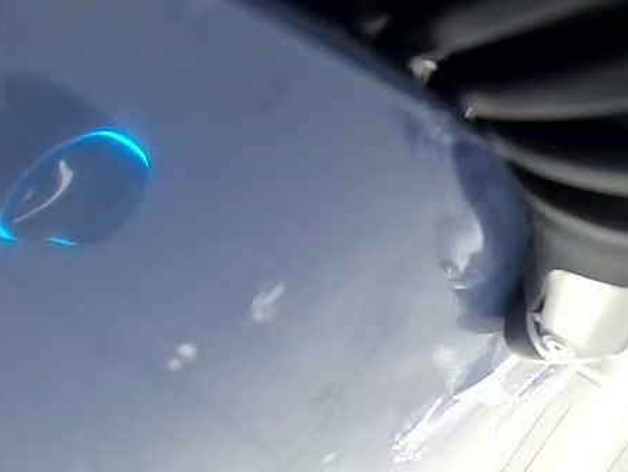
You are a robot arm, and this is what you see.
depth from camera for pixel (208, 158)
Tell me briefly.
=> Somewhere near 3.2 inches.
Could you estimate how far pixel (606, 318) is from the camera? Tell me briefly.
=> Roughly 4.3 inches.
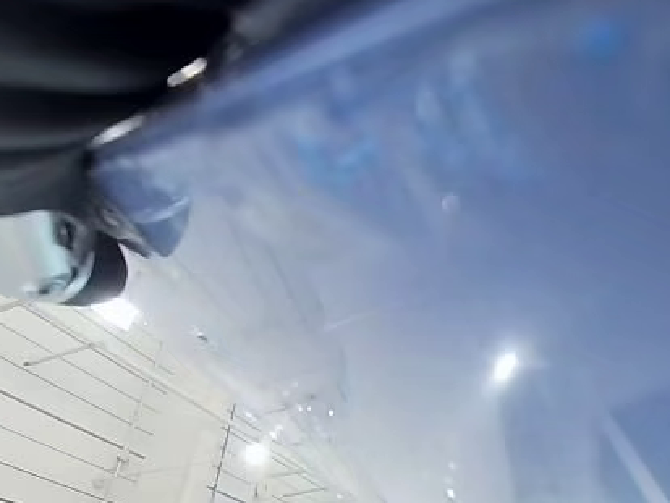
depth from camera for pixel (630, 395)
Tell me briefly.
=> Somewhere near 3.5 inches.
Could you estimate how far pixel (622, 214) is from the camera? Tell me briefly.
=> Roughly 2.4 inches.
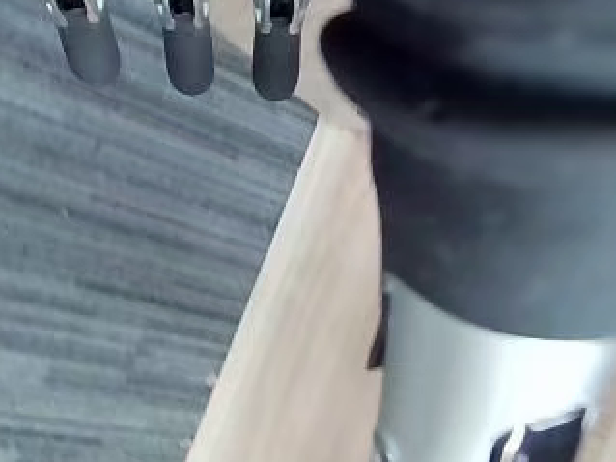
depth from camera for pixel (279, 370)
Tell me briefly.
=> Somewhere near 28.3 inches.
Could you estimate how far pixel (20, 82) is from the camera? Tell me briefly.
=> Roughly 21.7 inches.
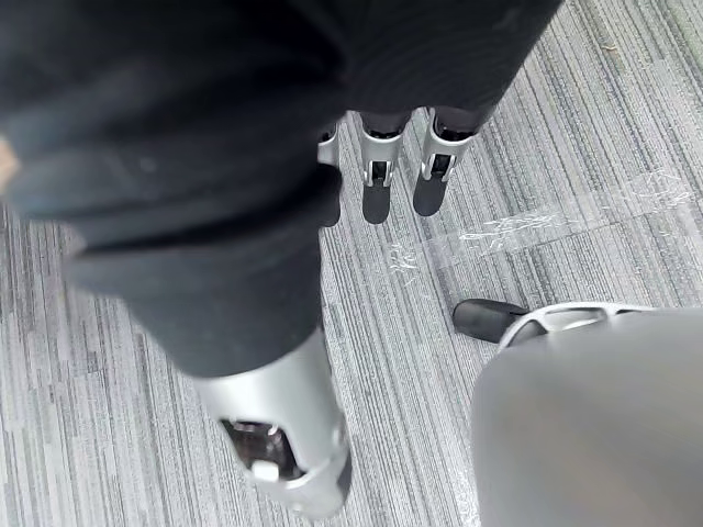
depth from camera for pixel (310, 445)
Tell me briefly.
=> Somewhere near 2.9 inches.
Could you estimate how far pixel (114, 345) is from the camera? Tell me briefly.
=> Roughly 32.5 inches.
